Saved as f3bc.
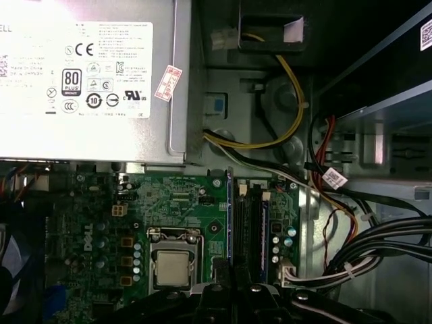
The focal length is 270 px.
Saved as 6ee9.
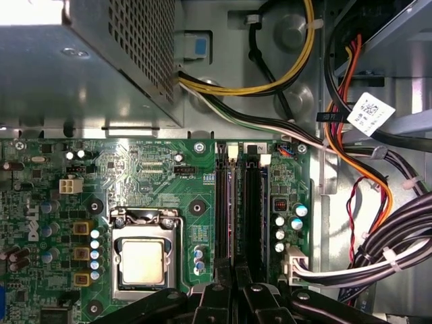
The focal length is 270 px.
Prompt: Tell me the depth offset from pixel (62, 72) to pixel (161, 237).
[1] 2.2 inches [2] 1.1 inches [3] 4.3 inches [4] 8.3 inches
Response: [3] 4.3 inches

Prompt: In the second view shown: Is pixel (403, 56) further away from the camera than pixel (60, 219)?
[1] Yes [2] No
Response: [2] No

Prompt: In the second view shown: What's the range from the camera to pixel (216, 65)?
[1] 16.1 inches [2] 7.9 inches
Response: [2] 7.9 inches

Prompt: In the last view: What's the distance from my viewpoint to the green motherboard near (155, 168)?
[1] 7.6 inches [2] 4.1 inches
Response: [1] 7.6 inches

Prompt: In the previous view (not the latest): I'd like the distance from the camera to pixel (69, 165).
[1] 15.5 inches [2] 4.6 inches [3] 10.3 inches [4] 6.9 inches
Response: [3] 10.3 inches

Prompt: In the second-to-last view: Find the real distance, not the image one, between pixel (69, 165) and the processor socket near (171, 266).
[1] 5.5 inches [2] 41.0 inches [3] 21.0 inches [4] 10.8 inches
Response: [1] 5.5 inches

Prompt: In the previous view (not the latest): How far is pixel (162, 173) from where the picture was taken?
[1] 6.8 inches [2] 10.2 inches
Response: [2] 10.2 inches

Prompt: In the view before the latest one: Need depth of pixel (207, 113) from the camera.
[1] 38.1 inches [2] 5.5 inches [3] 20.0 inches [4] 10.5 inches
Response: [4] 10.5 inches

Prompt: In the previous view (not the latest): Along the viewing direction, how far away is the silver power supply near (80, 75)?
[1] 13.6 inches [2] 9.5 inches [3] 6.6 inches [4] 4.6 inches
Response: [4] 4.6 inches

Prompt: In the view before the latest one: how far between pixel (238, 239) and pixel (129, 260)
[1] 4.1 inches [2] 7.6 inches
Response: [1] 4.1 inches

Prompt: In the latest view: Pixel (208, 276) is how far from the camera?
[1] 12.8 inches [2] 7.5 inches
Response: [2] 7.5 inches

